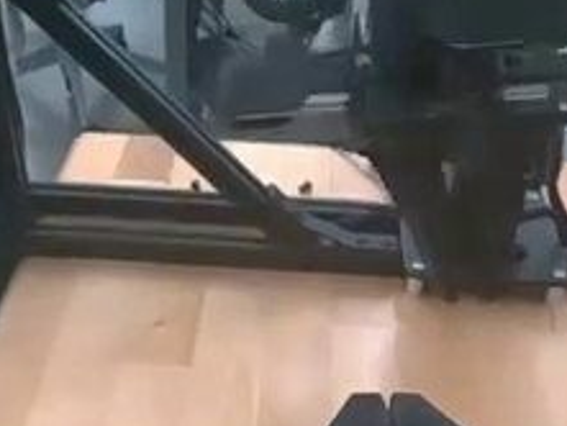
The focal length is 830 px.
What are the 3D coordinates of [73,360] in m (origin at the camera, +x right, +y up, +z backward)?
(-0.140, -0.099, -0.553)

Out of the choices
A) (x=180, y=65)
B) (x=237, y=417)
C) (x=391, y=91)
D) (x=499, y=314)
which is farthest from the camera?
(x=180, y=65)

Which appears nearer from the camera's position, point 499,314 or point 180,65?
point 499,314

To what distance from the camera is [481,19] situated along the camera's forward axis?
0.313 meters

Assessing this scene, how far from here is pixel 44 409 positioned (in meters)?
0.517

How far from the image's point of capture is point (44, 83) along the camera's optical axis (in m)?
2.843

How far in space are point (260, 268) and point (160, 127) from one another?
0.441 ft

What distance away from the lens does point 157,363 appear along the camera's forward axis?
0.555 m

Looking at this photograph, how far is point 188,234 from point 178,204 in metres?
0.034

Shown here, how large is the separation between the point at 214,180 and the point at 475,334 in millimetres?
219

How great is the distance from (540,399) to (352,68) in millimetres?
306

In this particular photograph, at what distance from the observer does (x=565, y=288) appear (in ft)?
2.103

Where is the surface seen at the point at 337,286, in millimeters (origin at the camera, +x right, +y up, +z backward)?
(41, -56, -633)

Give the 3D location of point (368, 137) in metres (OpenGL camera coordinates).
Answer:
(0.034, 0.030, -0.338)

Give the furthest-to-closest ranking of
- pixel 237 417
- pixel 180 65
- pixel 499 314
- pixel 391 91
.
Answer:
pixel 180 65 → pixel 499 314 → pixel 237 417 → pixel 391 91

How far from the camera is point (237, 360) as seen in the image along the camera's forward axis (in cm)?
55.8

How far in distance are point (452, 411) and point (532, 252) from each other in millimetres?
166

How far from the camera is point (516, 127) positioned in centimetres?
33.3

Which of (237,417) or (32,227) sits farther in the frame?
(32,227)

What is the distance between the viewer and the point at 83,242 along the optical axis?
64.4 centimetres

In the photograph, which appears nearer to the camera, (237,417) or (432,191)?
(432,191)

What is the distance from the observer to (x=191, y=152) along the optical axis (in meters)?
0.599

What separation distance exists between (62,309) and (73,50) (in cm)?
17.9
